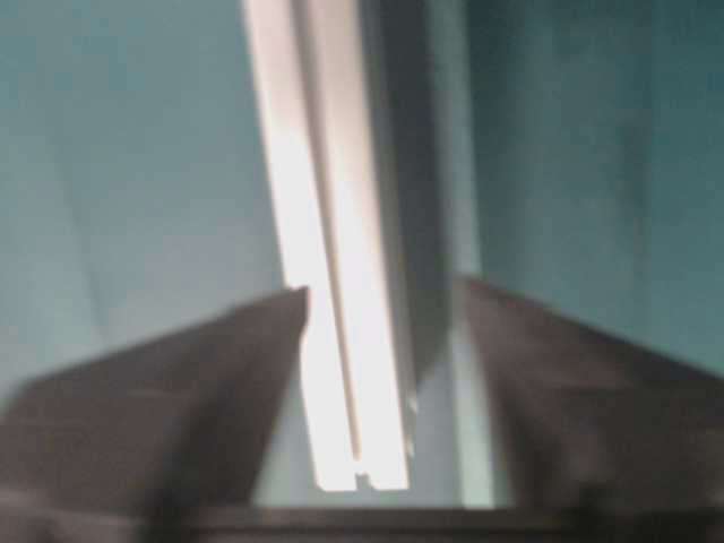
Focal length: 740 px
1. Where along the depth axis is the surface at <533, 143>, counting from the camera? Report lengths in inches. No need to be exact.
The surface at <533, 143> sits about 10 in away.
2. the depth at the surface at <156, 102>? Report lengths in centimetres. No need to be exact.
Maybe 26 cm.
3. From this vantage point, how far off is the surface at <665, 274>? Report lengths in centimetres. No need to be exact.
I'd estimate 26 cm.
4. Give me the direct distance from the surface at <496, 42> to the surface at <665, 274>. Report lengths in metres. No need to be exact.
Best guess: 0.10 m.
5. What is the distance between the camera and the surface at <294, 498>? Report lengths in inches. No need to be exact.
About 12 in.
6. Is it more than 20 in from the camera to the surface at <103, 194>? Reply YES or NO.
NO
